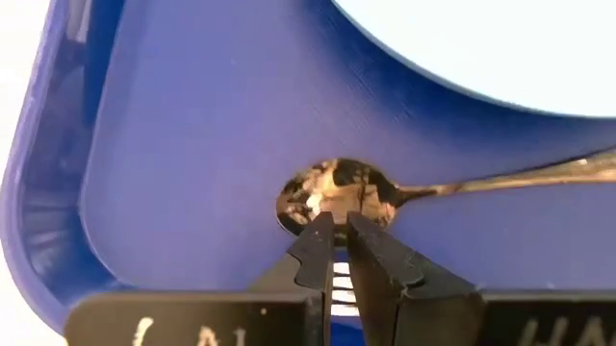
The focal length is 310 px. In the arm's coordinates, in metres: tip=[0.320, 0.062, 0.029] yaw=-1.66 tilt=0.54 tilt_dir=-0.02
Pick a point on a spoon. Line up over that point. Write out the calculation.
Spoon: pixel (343, 185)
Spot straight below the gripper: (336, 232)
Error right in the image: about 0.003 m
Error up in the image: about 0.021 m
Image right, in the arm's axes = (cos(yaw), sin(yaw)) = (cos(-1.66), sin(-1.66)) = (-0.089, -0.996)
Image up, in the arm's axes = (-sin(yaw), cos(yaw)) = (0.996, -0.089)
Move = error right * image right + error up * image up = 0.003 * (-0.089, -0.996) + 0.021 * (0.996, -0.089) = (0.021, -0.005) m
New position = tip + move = (0.320, 0.062) + (0.021, -0.005) = (0.341, 0.057) m
Distance to move = sqrt(0.021^2 + (-0.005)^2) = 0.022 m
Lined up before the move (within 0.02 m)? 0.022 >= 0.02, so no
